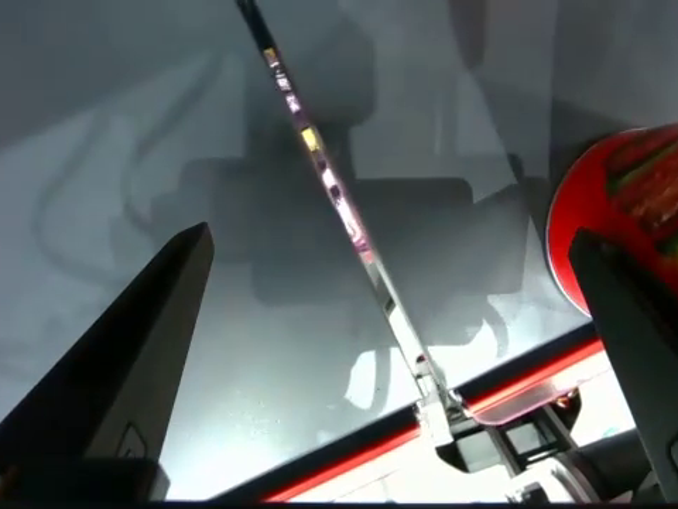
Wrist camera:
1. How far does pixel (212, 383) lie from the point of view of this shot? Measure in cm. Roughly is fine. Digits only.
16
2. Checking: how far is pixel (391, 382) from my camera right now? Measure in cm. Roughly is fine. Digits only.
16
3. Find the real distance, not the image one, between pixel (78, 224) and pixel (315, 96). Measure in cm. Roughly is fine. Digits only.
9
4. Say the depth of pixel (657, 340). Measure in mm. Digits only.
87
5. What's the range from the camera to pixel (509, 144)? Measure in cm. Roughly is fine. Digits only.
15
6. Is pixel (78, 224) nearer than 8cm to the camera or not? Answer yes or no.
No.
